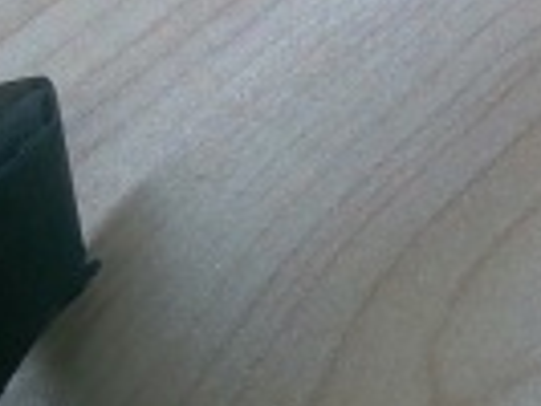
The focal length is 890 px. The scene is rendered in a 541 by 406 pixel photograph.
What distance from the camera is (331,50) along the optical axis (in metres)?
0.106

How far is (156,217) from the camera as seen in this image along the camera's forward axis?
104 millimetres

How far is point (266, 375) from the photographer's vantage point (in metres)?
0.096

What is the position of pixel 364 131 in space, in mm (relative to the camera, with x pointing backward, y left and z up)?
(-102, -11, 8)

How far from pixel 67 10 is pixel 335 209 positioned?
4.3 cm

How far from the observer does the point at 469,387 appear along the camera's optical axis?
0.092 metres

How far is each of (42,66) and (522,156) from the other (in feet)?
0.191

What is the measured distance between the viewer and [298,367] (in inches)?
3.77

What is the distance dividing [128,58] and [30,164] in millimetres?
32

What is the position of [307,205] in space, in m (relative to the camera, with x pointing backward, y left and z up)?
(-0.101, -0.004, 0.000)

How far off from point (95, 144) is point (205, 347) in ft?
0.090

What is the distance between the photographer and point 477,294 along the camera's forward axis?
9.4 cm

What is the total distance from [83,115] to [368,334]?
0.043 m

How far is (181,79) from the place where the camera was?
0.108 meters

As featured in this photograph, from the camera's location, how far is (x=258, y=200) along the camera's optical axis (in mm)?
102

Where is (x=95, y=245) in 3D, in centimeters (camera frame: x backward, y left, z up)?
(-10.4, 1.9, -0.5)

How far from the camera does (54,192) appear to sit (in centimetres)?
8.6
